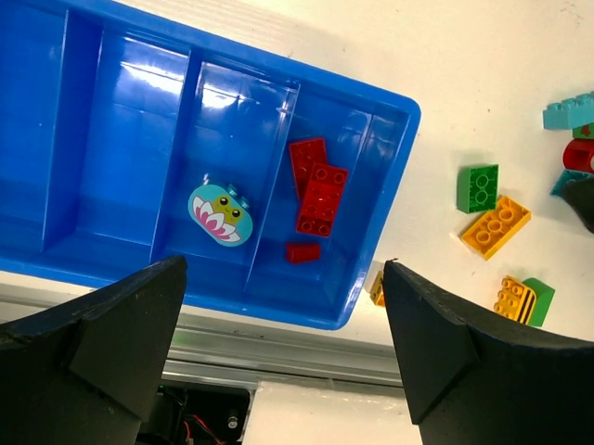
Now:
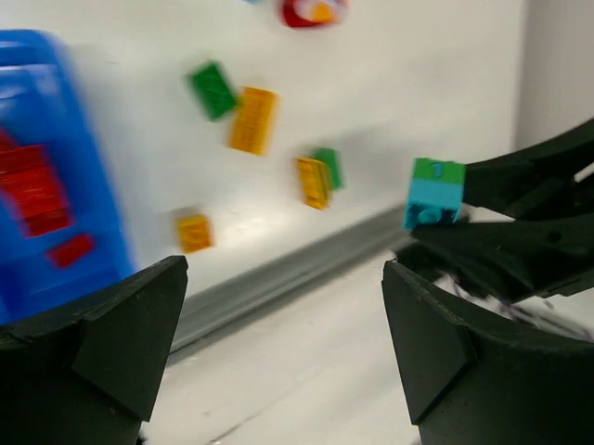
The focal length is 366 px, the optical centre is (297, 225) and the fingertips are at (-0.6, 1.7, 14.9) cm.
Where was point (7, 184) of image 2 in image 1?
[309, 187]
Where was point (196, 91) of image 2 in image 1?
[465, 181]
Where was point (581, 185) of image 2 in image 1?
out of view
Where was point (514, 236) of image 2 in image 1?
out of view
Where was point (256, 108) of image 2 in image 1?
[506, 218]
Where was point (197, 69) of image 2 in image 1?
[477, 166]
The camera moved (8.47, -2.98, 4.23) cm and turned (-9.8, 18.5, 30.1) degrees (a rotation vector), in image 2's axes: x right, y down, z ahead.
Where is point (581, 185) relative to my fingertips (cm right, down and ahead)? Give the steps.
Match in image 1: out of view, so can't triangulate
Depth ≈ 22.6 cm
Right of the camera ≈ 17.8 cm
Down from the camera ≈ -2.5 cm
From the fingertips = (right, down, depth) − fingertips = (17.8, -2.5, 22.6) − (-0.6, 1.7, 14.9) = (18.4, -4.2, 7.7) cm
Between the fingers? no
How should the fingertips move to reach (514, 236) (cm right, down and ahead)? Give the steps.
Match in image 1: out of view, so can't triangulate
Depth ≈ 20.4 cm
Right of the camera ≈ 12.3 cm
Down from the camera ≈ 0.6 cm
From the fingertips = (right, down, depth) − fingertips = (12.3, 0.6, 20.4) − (-0.6, 1.7, 14.9) = (12.9, -1.1, 5.5) cm
Between the fingers? no
